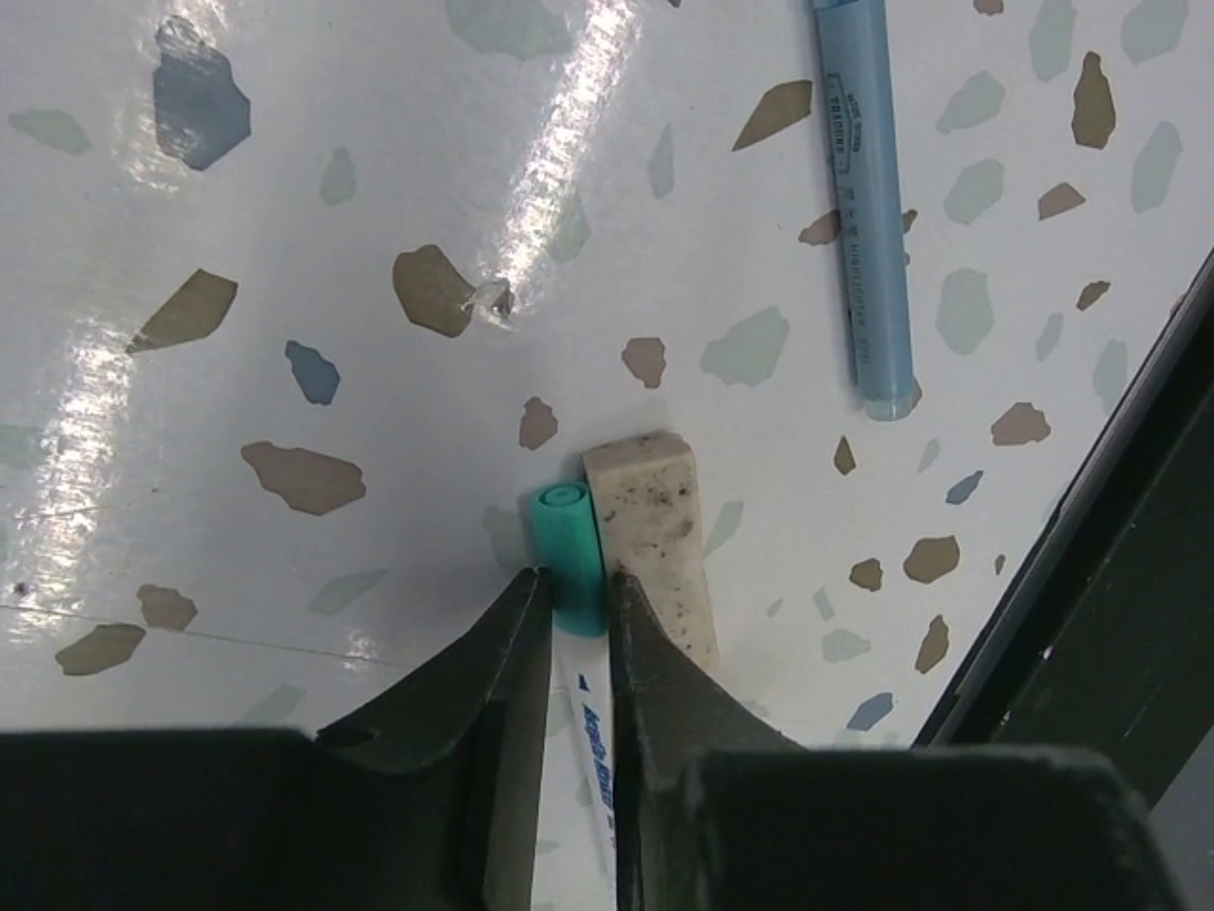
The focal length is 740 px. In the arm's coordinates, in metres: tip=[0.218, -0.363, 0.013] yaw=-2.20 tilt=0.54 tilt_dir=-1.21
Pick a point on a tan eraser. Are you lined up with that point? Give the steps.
Tan eraser: pixel (642, 475)
Going straight down, the gripper lands at: (578, 583)
Offset right in the image ≈ 0.012 m
Offset up in the image ≈ 0.024 m
Image right, in the arm's axes = (cos(yaw), sin(yaw)) = (cos(-2.20), sin(-2.20)) = (-0.589, -0.808)
Image up, in the arm's axes = (-sin(yaw), cos(yaw)) = (0.808, -0.589)
Move = offset right · image right + offset up · image up = 0.012 · (-0.589, -0.808) + 0.024 · (0.808, -0.589) = (0.012, -0.024) m
Goal = tip + move = (0.218, -0.363) + (0.012, -0.024) = (0.230, -0.387) m
Length of the move = √(0.012² + (-0.024)²) = 0.027 m
Lined up (within 0.02 m)? 0.027 ≥ 0.02, so no
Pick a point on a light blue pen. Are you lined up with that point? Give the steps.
Light blue pen: pixel (854, 38)
Going straight down, the gripper lands at: (578, 583)
Offset right in the image ≈ 0.051 m
Offset up in the image ≈ 0.099 m
Image right, in the arm's axes = (cos(yaw), sin(yaw)) = (cos(-2.20), sin(-2.20)) = (-0.589, -0.808)
Image up, in the arm's axes = (-sin(yaw), cos(yaw)) = (0.808, -0.589)
Move = offset right · image right + offset up · image up = 0.051 · (-0.589, -0.808) + 0.099 · (0.808, -0.589) = (0.050, -0.100) m
Goal = tip + move = (0.218, -0.363) + (0.050, -0.100) = (0.268, -0.463) m
Length of the move = √(0.050² + (-0.100)²) = 0.112 m
Lined up (within 0.02 m)? 0.112 ≥ 0.02, so no
